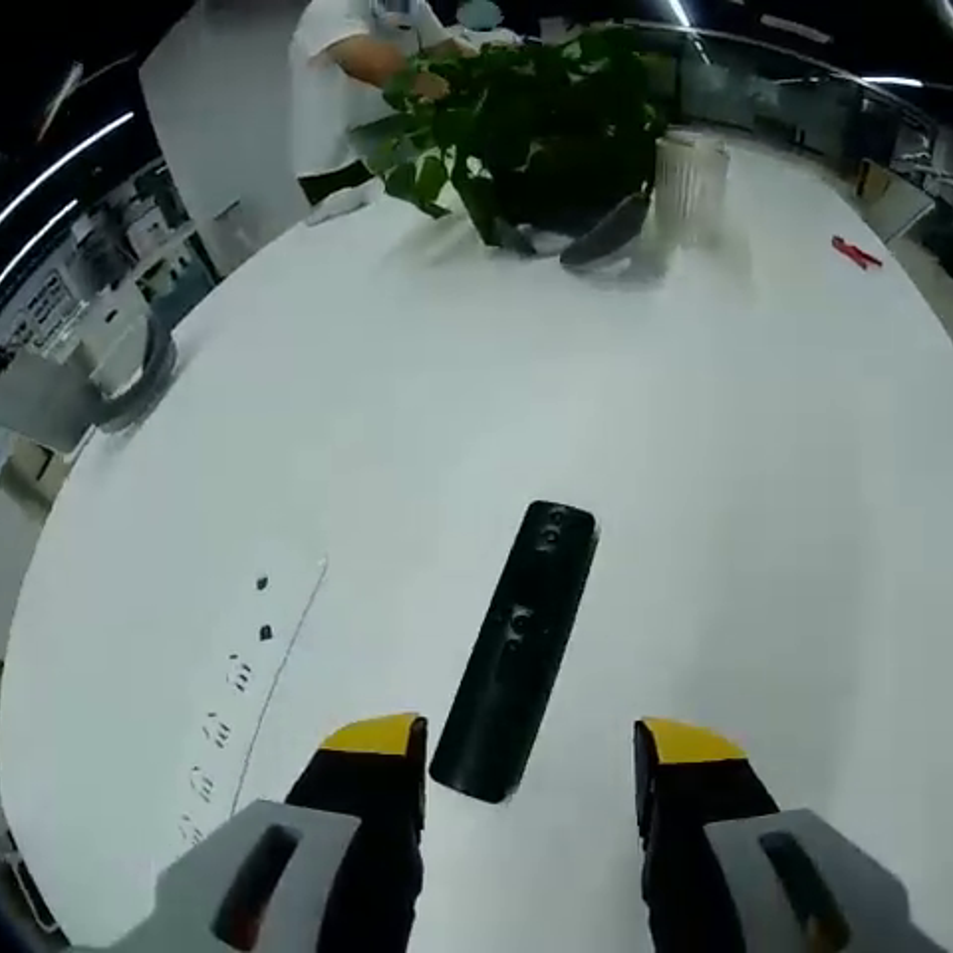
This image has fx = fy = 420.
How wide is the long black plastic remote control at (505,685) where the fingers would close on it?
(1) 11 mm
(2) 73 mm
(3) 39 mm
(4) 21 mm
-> (3)
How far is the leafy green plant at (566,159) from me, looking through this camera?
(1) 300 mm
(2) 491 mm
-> (1)
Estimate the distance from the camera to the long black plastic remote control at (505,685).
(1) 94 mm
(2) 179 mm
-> (2)
